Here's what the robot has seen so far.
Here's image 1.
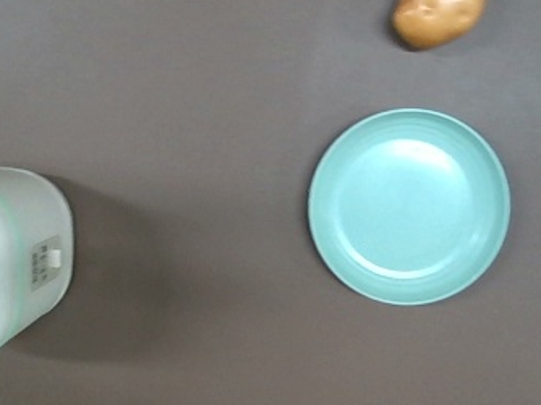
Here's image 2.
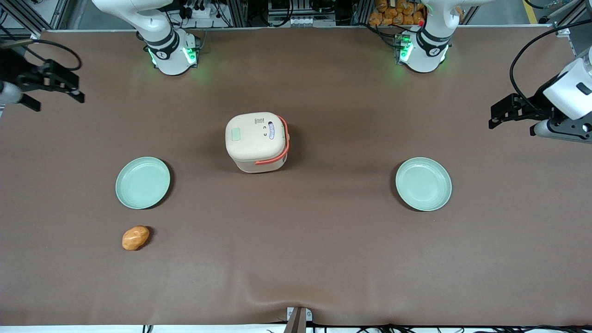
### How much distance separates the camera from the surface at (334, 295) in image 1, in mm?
Approximately 663 mm.

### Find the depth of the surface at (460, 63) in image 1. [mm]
I'd say 623 mm.

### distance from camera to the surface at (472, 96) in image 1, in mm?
Its depth is about 626 mm.

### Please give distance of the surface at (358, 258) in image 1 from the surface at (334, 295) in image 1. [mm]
That's roughly 50 mm.

